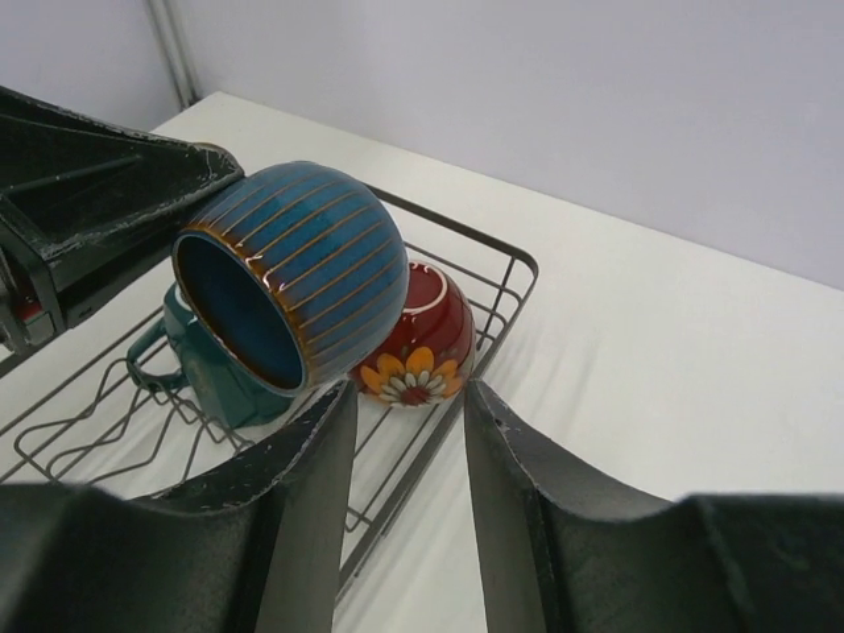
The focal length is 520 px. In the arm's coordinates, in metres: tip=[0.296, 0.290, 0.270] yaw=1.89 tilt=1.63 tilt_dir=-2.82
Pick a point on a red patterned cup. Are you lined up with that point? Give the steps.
Red patterned cup: pixel (420, 365)
Spot straight below the gripper: (395, 619)
Error right in the image ≈ 0.013 m
Error up in the image ≈ 0.146 m
Image right, in the arm's axes = (cos(yaw), sin(yaw)) = (cos(1.89), sin(1.89)) = (-0.314, 0.949)
Image up, in the arm's axes = (-sin(yaw), cos(yaw)) = (-0.949, -0.314)
Move = error right × image right + error up × image up = 0.013 × (-0.314, 0.949) + 0.146 × (-0.949, -0.314) = (-0.143, -0.034) m
New position = tip + move = (0.296, 0.290) + (-0.143, -0.034) = (0.153, 0.256) m
Distance to move = √((-0.143)² + (-0.034)²) = 0.147 m
Lined up (within 0.02 m)? 0.147 ≥ 0.02, so no
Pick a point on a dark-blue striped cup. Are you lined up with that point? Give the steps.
Dark-blue striped cup: pixel (292, 263)
Spot straight below the gripper: (395, 619)
Error right in the image ≈ -0.039 m
Error up in the image ≈ 0.039 m
Image right, in the arm's axes = (cos(yaw), sin(yaw)) = (cos(1.89), sin(1.89)) = (-0.314, 0.949)
Image up, in the arm's axes = (-sin(yaw), cos(yaw)) = (-0.949, -0.314)
Move = error right × image right + error up × image up = -0.039 × (-0.314, 0.949) + 0.039 × (-0.949, -0.314) = (-0.025, -0.049) m
New position = tip + move = (0.296, 0.290) + (-0.025, -0.049) = (0.271, 0.241) m
Distance to move = √((-0.025)² + (-0.049)²) = 0.055 m
Lined up (within 0.02 m)? 0.055 ≥ 0.02, so no
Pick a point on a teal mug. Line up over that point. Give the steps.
Teal mug: pixel (232, 398)
Spot straight below the gripper: (395, 619)
Error right in the image ≈ -0.118 m
Error up in the image ≈ 0.121 m
Image right, in the arm's axes = (cos(yaw), sin(yaw)) = (cos(1.89), sin(1.89)) = (-0.314, 0.949)
Image up, in the arm's axes = (-sin(yaw), cos(yaw)) = (-0.949, -0.314)
Move = error right × image right + error up × image up = -0.118 × (-0.314, 0.949) + 0.121 × (-0.949, -0.314) = (-0.078, -0.150) m
New position = tip + move = (0.296, 0.290) + (-0.078, -0.150) = (0.218, 0.140) m
Distance to move = √((-0.078)² + (-0.150)²) = 0.169 m
Lined up before the move (within 0.02 m)? 0.169 ≥ 0.02, so no
